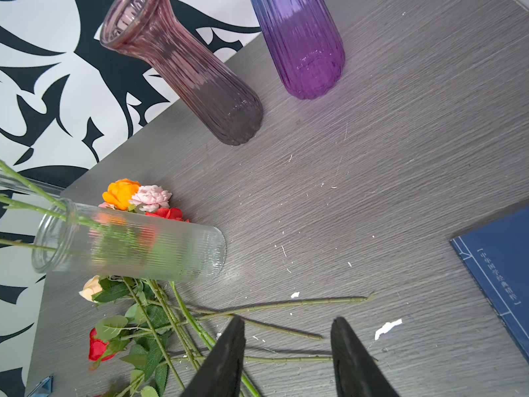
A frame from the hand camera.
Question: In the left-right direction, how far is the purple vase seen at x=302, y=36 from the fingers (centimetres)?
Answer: Right: 1.8 cm.

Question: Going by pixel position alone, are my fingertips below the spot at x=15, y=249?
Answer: Yes.

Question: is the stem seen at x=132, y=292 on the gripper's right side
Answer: No.

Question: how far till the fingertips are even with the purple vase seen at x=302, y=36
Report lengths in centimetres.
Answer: Approximately 27.5 cm.

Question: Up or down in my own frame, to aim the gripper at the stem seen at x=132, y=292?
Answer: Down.

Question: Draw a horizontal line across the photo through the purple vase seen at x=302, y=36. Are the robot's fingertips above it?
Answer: No.

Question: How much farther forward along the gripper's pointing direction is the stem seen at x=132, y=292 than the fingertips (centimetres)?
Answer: Approximately 22.9 cm.

